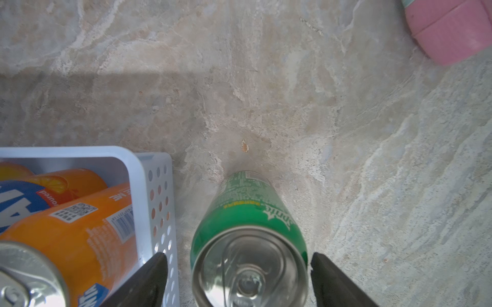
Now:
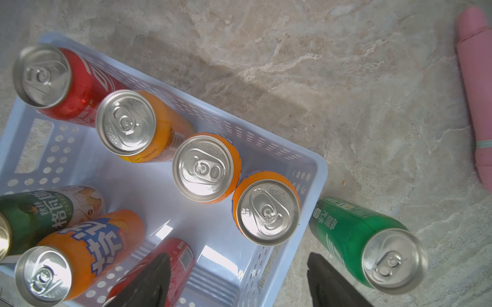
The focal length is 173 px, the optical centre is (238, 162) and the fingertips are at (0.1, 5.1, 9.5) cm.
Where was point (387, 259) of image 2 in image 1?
[240, 283]
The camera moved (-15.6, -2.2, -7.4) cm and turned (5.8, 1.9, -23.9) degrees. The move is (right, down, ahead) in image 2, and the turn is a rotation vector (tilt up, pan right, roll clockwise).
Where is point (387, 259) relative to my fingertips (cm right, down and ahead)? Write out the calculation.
Match in image 1: (240, 283)
Lens distortion: small
Without the rotation = (240, 283) rotated by (-5.8, -1.9, 23.9) degrees = (177, 299)
Shift in x = 177 − 387 = -210 px
Pixels from centre = 177 − 238 = -61 px
Depth = (focal length × move right − pixels from centre × move ahead) / shift = (173 × (-15.6) − (-61) × (-7.4)) / (-210) = (-2698.8 − 451.4) / (-210) = -3150.2 / (-210) = 15.0 cm
Right of the camera ≈ 13.0 cm
Down from the camera ≈ 7.8 cm
From the fingertips = (right, down, depth) − fingertips = (13.0, 7.8, 15.0) − (0.1, 5.1, 9.5) = (12.9, 2.7, 5.5) cm
Between the fingers? no
